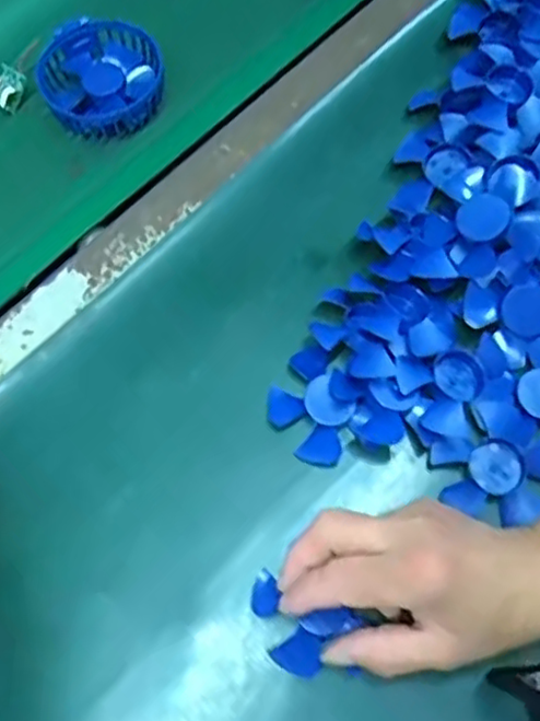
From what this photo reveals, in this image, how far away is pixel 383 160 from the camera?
0.501 meters

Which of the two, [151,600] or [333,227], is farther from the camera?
[333,227]

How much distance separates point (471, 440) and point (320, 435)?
0.288ft

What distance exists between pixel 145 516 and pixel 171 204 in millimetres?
214

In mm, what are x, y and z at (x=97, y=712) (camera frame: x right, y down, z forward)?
(-90, 184, 378)

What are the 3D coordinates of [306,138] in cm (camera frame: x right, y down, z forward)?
(2.7, -16.1, 51.3)

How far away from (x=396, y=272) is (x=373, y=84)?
0.531 ft

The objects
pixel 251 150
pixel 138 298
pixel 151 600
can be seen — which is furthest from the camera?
pixel 251 150

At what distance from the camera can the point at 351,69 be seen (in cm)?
52.3

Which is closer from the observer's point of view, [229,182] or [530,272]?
[530,272]

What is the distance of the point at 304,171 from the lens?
20.00 inches

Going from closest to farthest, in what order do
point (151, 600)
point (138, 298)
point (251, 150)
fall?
point (151, 600) < point (138, 298) < point (251, 150)

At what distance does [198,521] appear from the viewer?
0.417m

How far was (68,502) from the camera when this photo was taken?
0.413 metres

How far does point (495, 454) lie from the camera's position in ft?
1.368

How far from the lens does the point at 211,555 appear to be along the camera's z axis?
0.408 metres

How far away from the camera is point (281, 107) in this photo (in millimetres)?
528

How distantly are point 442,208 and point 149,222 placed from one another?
0.653 feet

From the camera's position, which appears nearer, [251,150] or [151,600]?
[151,600]

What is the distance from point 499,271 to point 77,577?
302mm

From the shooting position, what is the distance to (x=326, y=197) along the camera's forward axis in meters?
0.501

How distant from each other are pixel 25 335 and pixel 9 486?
10.2 cm

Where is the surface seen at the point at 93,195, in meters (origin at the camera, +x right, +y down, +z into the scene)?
(-0.126, -0.118, 0.508)
